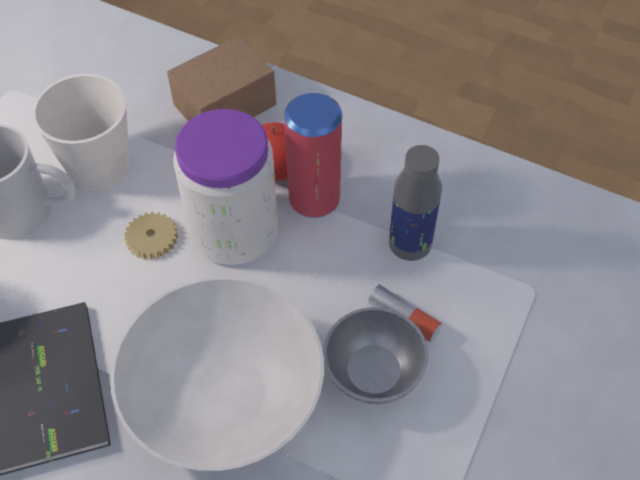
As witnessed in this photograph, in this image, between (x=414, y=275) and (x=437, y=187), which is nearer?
(x=437, y=187)

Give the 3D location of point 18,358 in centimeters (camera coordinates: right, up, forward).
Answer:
(-27.3, -10.7, 81.1)

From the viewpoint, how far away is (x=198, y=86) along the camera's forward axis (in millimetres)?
941

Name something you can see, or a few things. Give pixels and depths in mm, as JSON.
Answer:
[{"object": "bottle", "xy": [415, 204], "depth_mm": 804}, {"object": "bowl", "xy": [375, 355], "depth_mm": 819}]

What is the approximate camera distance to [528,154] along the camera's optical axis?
2134 mm

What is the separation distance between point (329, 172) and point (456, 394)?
0.238 meters

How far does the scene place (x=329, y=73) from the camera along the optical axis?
7.497 feet

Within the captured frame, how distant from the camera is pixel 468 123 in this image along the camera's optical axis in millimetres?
2189

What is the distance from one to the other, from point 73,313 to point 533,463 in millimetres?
437

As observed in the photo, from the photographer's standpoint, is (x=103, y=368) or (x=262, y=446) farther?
(x=103, y=368)

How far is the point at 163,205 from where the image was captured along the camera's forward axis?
920 mm

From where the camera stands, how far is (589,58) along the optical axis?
231.2 cm

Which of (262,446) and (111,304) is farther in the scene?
(111,304)

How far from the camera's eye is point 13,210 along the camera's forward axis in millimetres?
864

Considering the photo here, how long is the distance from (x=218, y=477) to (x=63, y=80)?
1.375ft

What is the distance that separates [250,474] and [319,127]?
1.014ft

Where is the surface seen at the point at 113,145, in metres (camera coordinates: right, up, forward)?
(-0.202, 0.093, 0.876)

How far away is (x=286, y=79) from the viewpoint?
1.021m
